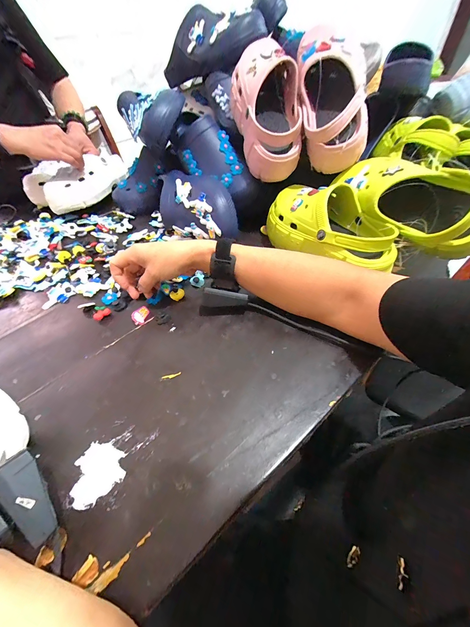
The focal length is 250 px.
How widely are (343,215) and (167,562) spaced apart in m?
0.504

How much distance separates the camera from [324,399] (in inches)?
11.86

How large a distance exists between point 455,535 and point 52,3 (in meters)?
1.898

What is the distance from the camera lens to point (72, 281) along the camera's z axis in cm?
46.6

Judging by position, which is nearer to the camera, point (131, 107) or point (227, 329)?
point (227, 329)

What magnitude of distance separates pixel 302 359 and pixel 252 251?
164 mm

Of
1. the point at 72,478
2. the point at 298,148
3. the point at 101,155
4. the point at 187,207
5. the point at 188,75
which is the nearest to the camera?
the point at 72,478

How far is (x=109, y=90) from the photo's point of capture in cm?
125.8

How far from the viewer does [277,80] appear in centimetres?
42.1

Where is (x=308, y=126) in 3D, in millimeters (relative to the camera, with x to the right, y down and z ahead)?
(122, -309, 411)

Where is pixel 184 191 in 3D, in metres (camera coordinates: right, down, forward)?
(-0.096, -0.233, 0.475)

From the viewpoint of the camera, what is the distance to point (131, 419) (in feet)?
0.978

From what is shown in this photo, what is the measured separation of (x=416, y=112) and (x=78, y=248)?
32.08 inches

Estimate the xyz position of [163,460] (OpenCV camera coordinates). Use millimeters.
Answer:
(-77, 158, 267)

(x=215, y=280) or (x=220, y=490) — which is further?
(x=215, y=280)

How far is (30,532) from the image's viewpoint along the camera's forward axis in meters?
0.191

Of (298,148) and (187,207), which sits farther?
(187,207)

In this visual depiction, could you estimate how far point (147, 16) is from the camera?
1.096 metres

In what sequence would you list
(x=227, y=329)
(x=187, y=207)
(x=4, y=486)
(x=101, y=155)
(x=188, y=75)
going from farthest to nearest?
(x=101, y=155) → (x=188, y=75) → (x=187, y=207) → (x=227, y=329) → (x=4, y=486)

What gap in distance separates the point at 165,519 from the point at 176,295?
29.8 cm

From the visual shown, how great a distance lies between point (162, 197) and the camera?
1.700 feet

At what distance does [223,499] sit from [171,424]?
9.4 centimetres

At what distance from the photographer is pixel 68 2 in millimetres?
1012
